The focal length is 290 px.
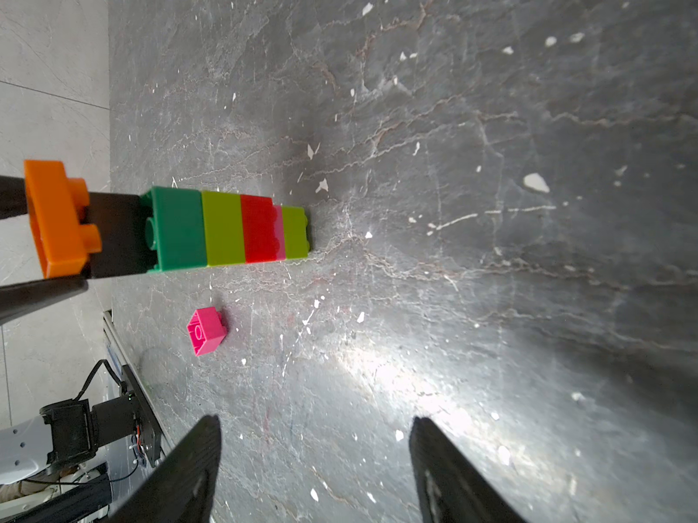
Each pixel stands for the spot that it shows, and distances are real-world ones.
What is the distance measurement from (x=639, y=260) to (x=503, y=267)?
38 millimetres

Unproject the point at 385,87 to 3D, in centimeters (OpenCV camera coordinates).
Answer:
(1.8, -8.5, 15.6)

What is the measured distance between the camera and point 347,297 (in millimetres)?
180

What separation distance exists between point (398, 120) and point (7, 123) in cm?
74.7

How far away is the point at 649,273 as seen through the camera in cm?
10.3

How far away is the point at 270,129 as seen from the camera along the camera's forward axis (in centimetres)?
21.6

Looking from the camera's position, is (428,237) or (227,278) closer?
(428,237)

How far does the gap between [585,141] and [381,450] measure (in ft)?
0.540

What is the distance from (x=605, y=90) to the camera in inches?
4.20

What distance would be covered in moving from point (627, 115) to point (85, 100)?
81.7cm

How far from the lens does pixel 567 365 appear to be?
117 mm

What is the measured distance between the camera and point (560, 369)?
119 millimetres

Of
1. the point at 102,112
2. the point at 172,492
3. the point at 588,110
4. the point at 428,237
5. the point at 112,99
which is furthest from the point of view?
the point at 102,112

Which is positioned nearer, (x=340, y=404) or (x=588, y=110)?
(x=588, y=110)

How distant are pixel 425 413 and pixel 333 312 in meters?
0.073

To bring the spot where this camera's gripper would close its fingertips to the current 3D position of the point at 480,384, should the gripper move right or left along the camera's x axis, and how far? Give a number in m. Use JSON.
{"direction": "right", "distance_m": 0.066}

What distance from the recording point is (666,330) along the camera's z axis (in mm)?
102

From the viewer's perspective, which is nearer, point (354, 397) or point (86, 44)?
point (354, 397)

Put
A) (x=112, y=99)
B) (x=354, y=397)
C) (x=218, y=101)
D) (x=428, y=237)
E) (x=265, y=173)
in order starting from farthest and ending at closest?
(x=112, y=99)
(x=218, y=101)
(x=265, y=173)
(x=354, y=397)
(x=428, y=237)

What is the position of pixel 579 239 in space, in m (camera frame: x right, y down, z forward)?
(0.081, -0.007, 0.113)

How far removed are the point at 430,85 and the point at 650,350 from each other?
0.124m

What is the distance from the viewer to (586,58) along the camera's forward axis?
0.109 m

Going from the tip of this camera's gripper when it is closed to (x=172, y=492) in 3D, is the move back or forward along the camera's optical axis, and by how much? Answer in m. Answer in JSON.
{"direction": "back", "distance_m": 0.033}

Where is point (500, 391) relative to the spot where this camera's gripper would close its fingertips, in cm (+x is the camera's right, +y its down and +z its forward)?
(7.2, 0.0, 3.7)

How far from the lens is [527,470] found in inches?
5.00

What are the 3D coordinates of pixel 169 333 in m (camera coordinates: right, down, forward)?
(-0.247, 0.091, 0.378)

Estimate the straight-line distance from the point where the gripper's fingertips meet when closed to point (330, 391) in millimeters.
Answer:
104
